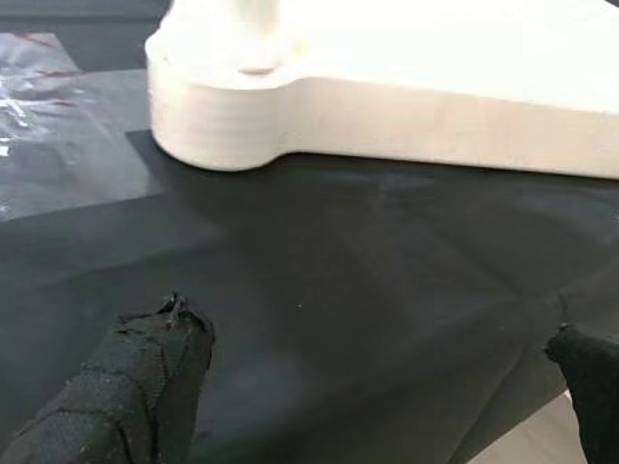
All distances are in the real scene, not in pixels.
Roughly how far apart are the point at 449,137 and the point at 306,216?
0.087 metres

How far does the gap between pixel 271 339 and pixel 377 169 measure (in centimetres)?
11.9

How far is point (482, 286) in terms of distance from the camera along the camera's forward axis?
0.219 meters

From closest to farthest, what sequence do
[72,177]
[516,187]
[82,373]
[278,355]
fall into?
[82,373] < [278,355] < [72,177] < [516,187]

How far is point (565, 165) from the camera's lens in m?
0.296

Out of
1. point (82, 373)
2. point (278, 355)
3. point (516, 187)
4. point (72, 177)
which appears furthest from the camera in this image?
point (516, 187)

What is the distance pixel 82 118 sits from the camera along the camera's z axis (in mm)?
253

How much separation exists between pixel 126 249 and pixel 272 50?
0.315 feet

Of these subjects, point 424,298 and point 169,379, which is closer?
point 169,379

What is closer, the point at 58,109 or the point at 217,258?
the point at 217,258

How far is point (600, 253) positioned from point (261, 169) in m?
0.162

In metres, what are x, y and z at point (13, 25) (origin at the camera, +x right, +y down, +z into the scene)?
(-0.156, -0.109, 0.314)

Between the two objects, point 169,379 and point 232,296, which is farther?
point 232,296

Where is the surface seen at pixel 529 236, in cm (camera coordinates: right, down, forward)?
(10.0, 0.2, 24.8)

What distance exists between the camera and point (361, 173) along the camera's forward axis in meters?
0.262

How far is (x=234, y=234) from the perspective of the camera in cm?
21.3

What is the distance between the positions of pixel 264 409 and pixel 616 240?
204 millimetres

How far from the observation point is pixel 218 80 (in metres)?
0.218

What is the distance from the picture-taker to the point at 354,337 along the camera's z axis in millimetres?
185

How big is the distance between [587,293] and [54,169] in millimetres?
226

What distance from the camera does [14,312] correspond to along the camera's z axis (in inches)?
6.46

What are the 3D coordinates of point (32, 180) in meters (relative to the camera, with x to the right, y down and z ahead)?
(-0.101, -0.019, 0.214)

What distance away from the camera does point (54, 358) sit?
15.4 centimetres
